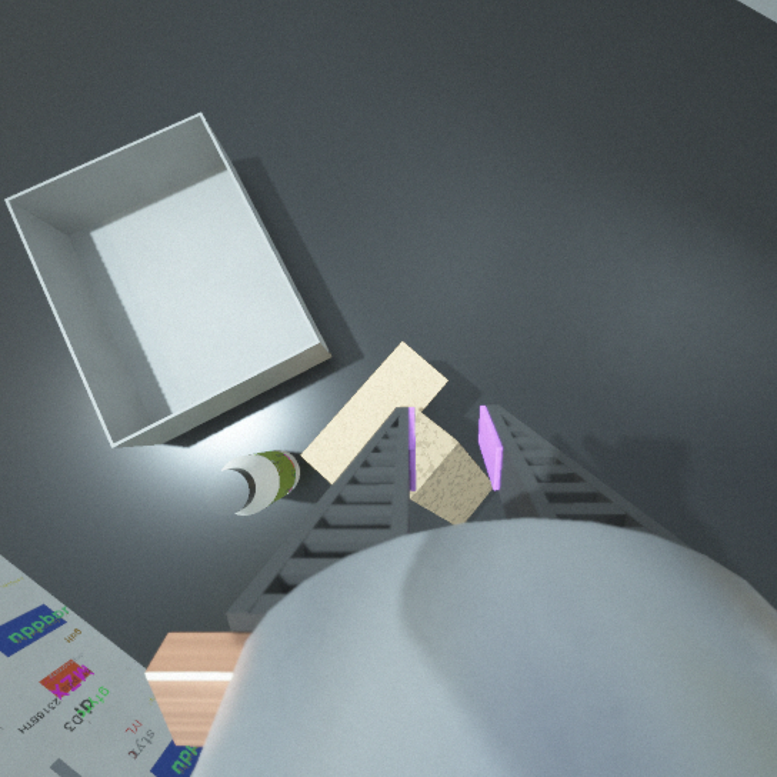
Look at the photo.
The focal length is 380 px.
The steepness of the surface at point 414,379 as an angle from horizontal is 0 degrees.
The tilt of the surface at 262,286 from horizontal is 0 degrees.
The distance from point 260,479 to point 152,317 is 22.4 cm.
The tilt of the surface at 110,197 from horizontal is 90 degrees.
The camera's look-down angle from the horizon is 84 degrees.
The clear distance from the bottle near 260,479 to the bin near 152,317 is 5.5 cm.
